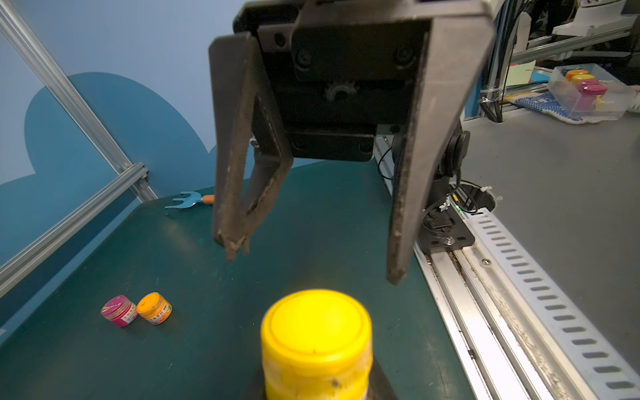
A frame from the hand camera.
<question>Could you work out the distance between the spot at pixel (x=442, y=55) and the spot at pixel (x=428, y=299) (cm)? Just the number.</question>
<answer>26.3</answer>
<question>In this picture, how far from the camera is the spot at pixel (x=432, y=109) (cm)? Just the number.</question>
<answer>7.6</answer>
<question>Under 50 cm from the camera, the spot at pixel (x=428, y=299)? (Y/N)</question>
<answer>Y</answer>
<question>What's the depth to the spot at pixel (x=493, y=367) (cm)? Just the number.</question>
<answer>21.4</answer>
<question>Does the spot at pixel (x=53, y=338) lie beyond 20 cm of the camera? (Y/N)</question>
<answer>Y</answer>
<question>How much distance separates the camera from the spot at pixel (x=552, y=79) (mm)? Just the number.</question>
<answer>576</answer>
